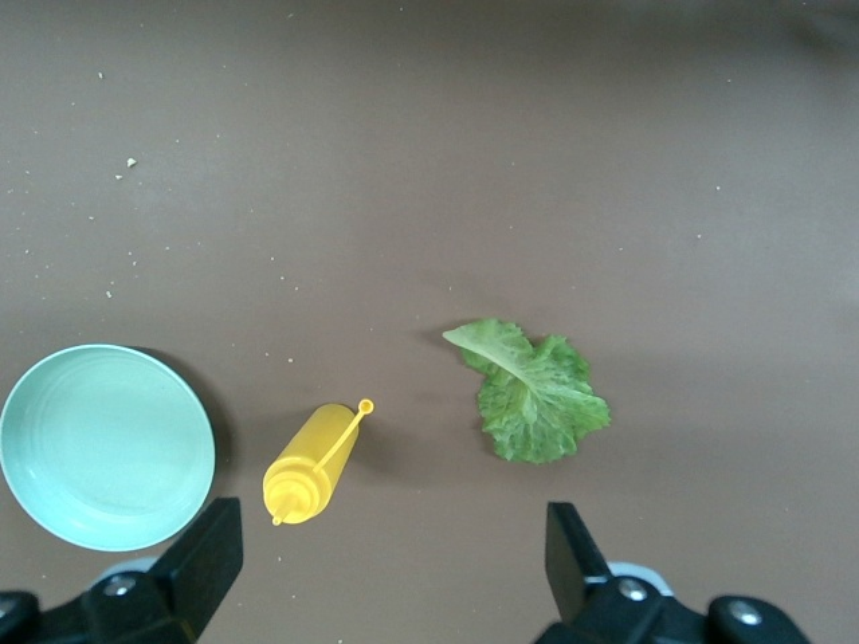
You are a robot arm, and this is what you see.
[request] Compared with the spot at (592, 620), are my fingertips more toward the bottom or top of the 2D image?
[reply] Top.
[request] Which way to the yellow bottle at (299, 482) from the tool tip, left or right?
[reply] Left.
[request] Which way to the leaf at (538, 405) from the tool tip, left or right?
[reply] Right.
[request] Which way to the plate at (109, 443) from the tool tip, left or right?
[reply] Left.
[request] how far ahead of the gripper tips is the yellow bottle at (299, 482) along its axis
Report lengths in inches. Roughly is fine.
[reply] 7 inches.
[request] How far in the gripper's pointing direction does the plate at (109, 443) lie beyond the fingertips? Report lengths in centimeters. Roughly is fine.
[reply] 32 centimeters.
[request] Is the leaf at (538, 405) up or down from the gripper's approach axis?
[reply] Down.
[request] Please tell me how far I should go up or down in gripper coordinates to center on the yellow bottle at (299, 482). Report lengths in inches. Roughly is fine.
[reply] Down 3 inches.
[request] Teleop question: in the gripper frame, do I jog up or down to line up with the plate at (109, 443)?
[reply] Down.
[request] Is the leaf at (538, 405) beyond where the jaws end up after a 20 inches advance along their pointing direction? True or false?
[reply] False.
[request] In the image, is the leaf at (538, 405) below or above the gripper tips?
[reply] Above.
